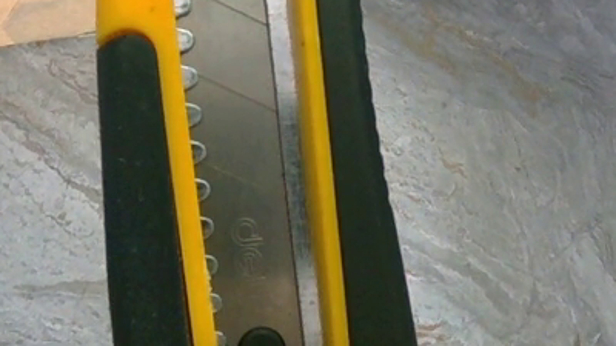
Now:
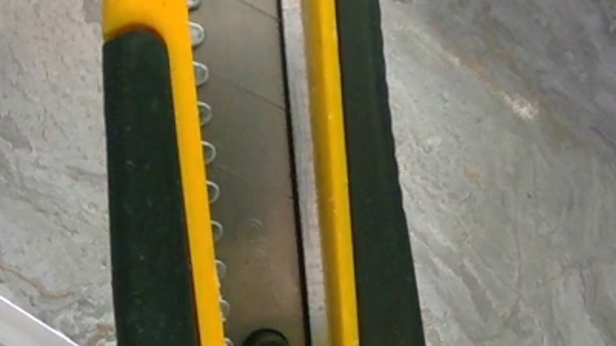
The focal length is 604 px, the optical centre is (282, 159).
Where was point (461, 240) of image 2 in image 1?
[459, 238]
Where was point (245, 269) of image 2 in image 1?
moved
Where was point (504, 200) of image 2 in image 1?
[493, 182]
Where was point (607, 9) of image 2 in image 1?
out of view
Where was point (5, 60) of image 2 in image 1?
out of view
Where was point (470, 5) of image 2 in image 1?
out of view
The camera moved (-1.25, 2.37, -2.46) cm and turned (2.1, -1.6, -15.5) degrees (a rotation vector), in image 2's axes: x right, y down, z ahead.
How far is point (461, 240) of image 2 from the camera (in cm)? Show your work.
Match in image 1: (459, 238)
Lens distortion: small
With the camera's turn undone = (459, 238) rotated by (-2.1, 1.6, 15.5) degrees = (447, 309)
Shift in y = 309 - 240 = 69 px
Pixels from centre = 309 - 159 = 150 px
Depth = (focal length * move down - pixels from centre * move ahead) / shift = (604 * 2.37 - 150 * (-2.46)) / 69 = (1431.48 - (-369)) / 69 = 1800.48 / 69 = 26.1 cm
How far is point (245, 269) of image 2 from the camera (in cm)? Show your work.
Match in image 1: it moved, so can't triangulate
Depth: about 7.3 cm
